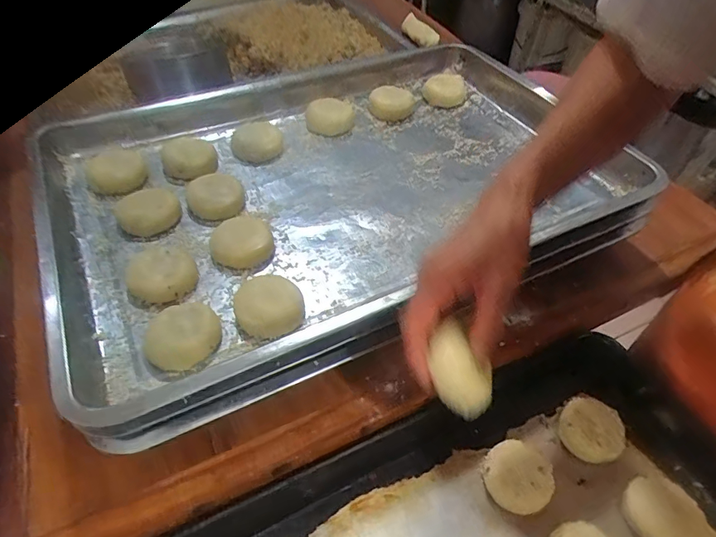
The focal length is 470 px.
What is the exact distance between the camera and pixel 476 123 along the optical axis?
2.141 feet

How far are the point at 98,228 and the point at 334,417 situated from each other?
1.013 ft

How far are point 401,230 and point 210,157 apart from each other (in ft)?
0.821

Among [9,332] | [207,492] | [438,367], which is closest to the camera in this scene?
[438,367]

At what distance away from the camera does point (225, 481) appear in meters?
0.371

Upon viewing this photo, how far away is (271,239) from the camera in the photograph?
47.3 cm

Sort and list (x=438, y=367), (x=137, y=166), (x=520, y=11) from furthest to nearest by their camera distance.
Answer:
(x=520, y=11), (x=137, y=166), (x=438, y=367)

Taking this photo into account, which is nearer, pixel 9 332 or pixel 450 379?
pixel 450 379

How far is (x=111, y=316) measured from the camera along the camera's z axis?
1.342ft

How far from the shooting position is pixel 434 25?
1021 millimetres

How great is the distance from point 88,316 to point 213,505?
0.189 metres

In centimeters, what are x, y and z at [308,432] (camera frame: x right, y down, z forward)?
(-4.2, 13.9, 39.6)

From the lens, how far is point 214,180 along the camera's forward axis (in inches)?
20.39

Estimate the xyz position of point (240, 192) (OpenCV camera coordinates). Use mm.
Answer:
(-133, -86, 527)

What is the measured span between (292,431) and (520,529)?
0.218 m

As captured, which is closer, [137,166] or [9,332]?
[9,332]

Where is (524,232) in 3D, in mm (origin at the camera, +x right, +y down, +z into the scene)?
(109, -24, 305)

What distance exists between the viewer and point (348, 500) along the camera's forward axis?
0.414 meters

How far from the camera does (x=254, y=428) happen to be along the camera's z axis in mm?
392

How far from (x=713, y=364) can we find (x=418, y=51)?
23.13 inches

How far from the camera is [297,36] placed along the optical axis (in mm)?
1014

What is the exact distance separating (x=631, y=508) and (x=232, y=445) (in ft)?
1.154

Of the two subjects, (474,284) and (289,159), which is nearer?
(474,284)
